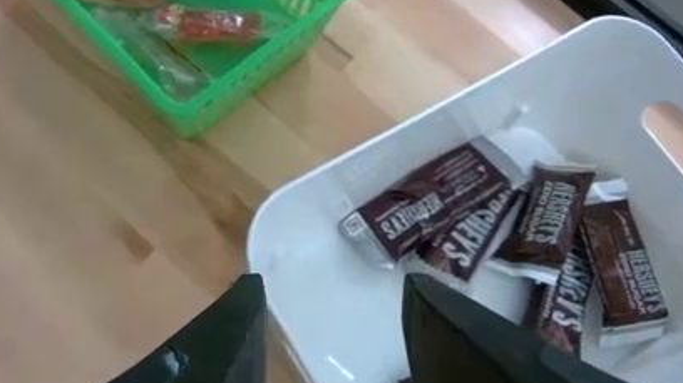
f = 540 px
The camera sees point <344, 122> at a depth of 28.2 centimeters.
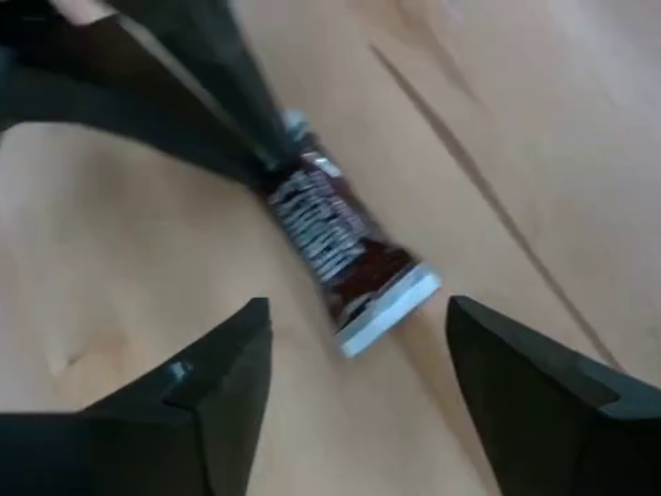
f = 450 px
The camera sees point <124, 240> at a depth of 17.4 centimeters.
